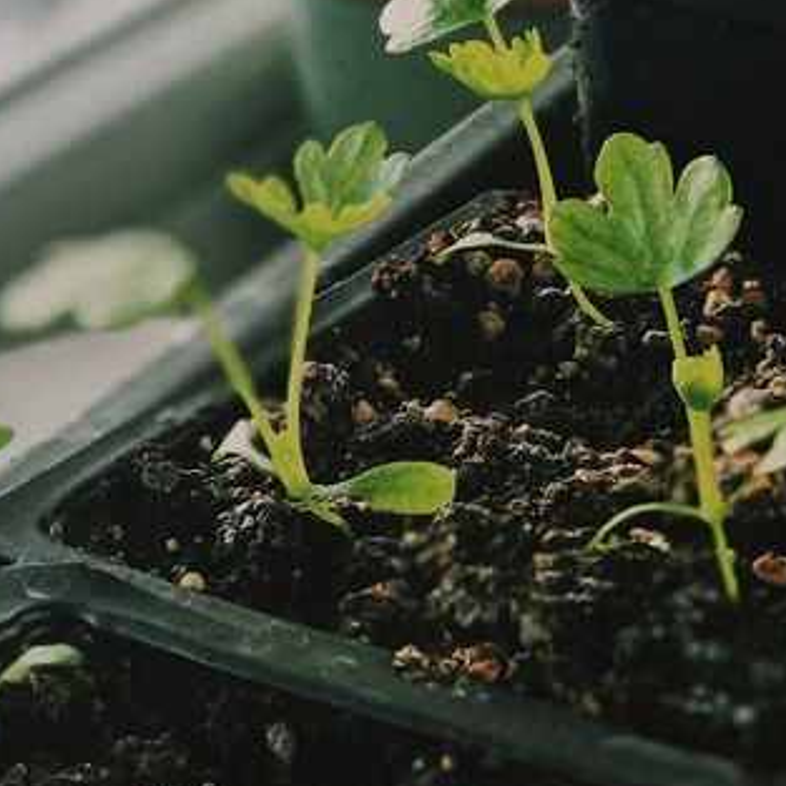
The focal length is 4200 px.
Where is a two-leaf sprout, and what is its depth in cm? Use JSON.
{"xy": [177, 285], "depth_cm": 34.9}
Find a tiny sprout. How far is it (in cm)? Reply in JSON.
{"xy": [659, 262], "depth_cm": 38.6}
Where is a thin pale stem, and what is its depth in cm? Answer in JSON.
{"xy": [704, 460], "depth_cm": 37.0}
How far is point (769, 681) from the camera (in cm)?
35.3
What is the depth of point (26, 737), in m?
0.379
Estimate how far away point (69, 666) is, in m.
0.378
